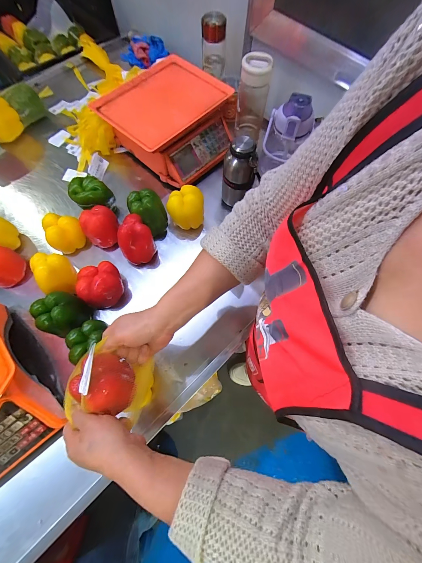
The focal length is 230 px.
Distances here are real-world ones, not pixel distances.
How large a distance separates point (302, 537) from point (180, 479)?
131 mm

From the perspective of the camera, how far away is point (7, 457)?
15.25 inches

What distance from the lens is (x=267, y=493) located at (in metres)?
0.254

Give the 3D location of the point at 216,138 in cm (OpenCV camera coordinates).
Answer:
(1.4, -40.2, 66.0)

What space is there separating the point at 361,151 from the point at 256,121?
0.659 meters

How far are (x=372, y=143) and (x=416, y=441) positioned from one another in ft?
0.634

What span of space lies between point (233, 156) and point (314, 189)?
328mm

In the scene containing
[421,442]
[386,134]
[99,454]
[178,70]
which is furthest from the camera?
[178,70]

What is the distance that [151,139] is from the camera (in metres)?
0.800

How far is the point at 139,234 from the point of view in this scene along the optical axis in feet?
1.615

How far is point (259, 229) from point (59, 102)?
0.899 m

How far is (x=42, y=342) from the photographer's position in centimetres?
53.2

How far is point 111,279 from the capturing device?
481 mm

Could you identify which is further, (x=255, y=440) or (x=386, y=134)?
(x=255, y=440)

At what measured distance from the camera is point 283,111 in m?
0.522

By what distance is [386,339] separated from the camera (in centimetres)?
15.9

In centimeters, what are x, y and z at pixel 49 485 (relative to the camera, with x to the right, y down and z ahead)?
(-28.1, 35.5, 40.1)

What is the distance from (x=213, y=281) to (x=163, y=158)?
0.423m

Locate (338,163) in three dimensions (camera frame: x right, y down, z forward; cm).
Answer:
(11.1, -10.2, 20.5)

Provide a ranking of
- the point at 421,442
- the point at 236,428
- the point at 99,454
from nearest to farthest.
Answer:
the point at 421,442 < the point at 99,454 < the point at 236,428

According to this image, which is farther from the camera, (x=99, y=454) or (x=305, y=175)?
(x=99, y=454)

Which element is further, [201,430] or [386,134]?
[201,430]

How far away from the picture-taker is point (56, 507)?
1.270ft
